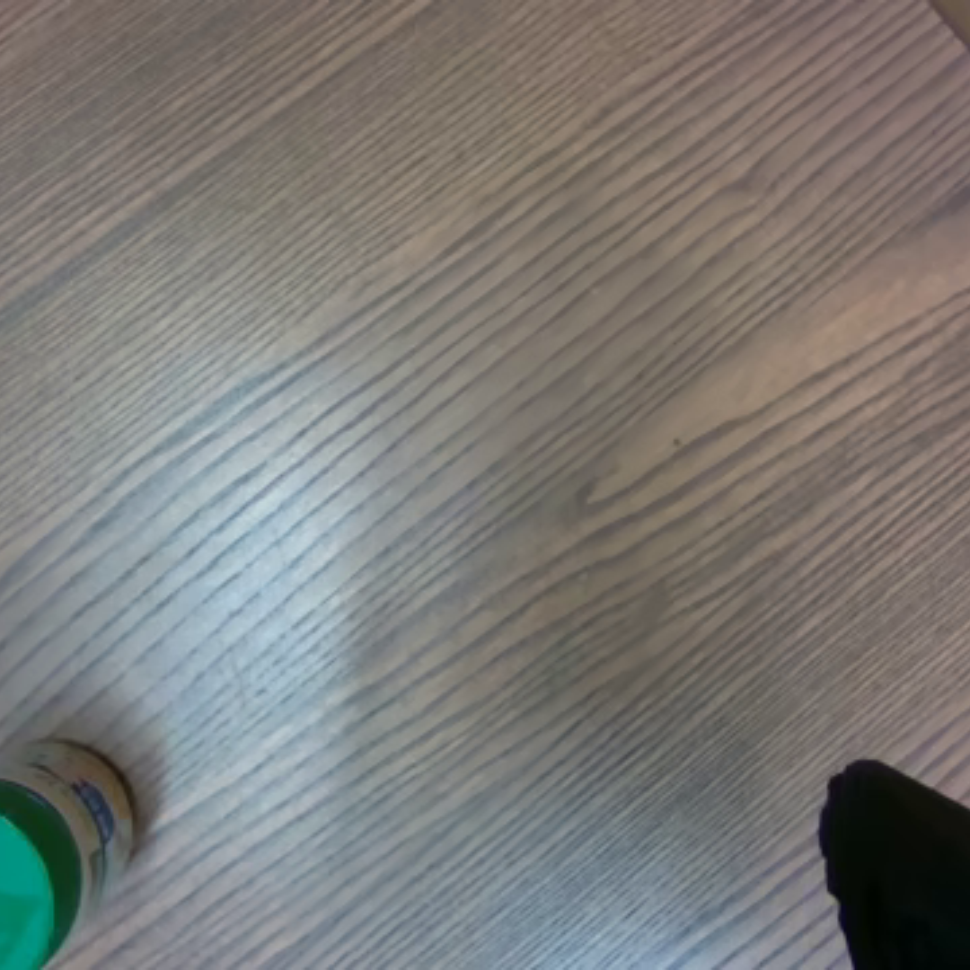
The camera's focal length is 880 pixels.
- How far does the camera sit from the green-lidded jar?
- 27.4 centimetres
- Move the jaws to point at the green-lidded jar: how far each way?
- left 11.6 centimetres and down 13.9 centimetres
